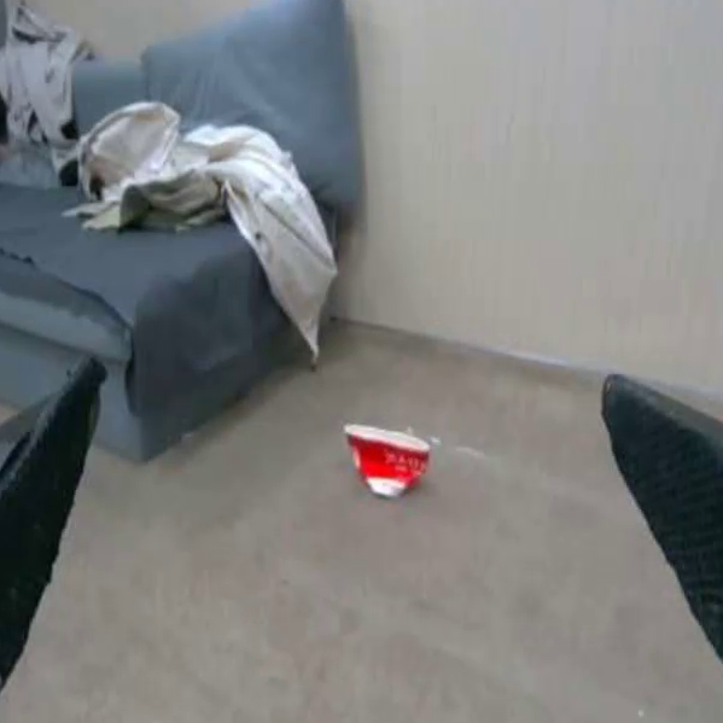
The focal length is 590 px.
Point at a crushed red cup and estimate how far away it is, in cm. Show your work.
Pixel: (390, 459)
Opposite edges: (354, 457), (425, 471)
Size in the image = sqrt((425 - 354)^2 + (471 - 457)^2) = 72 px
True size: about 12.8 cm
Distance = focal length * true size / size in the image = 590 * 12.8 / 72 = 104.9 cm
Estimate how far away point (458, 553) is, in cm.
92.3
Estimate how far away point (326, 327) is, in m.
1.675
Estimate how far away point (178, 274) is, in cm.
111.7
